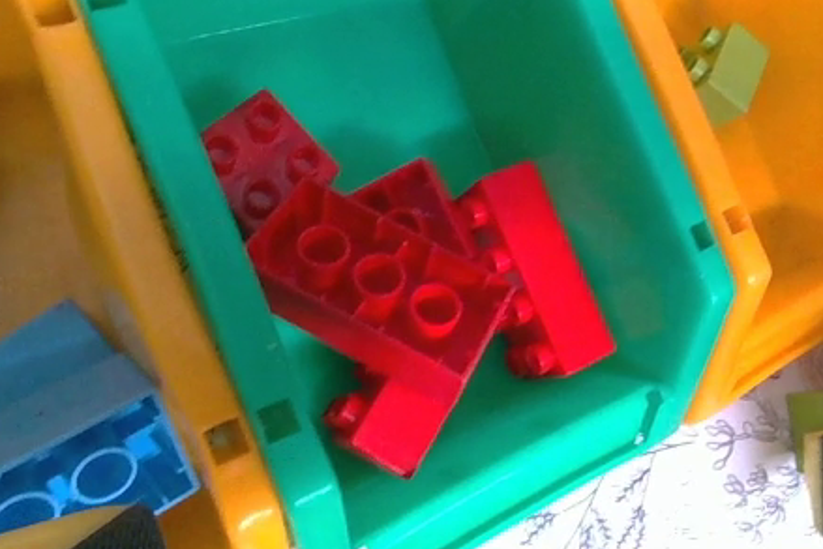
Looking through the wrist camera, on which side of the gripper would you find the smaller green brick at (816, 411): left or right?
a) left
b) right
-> b) right
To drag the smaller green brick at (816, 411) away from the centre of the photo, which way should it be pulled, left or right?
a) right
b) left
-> a) right
